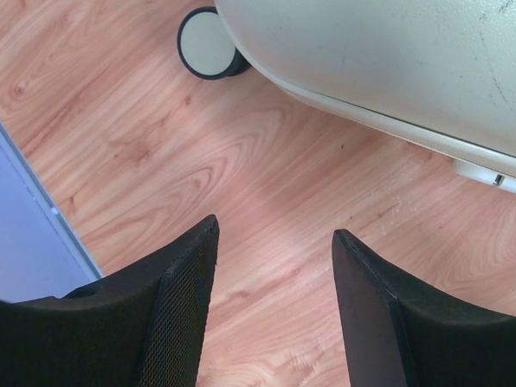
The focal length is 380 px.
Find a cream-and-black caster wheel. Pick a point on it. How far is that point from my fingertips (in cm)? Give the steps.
Where the fingertips would meet: pixel (273, 229), depth ≈ 14.9 cm
Cream-and-black caster wheel: pixel (213, 60), depth ≈ 29.1 cm
Forward = object depth - fingertip depth = 29.1 - 14.9 = 14.2 cm
Right of the fingertips ≈ -4.7 cm
Down from the fingertips ≈ -11.4 cm
Total distance = √(forward² + right² + down²) = √(14.2² + (-4.7)² + (-11.4)²) = 18.8 cm
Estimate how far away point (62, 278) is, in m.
0.384
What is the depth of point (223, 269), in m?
0.359
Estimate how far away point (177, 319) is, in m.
0.109
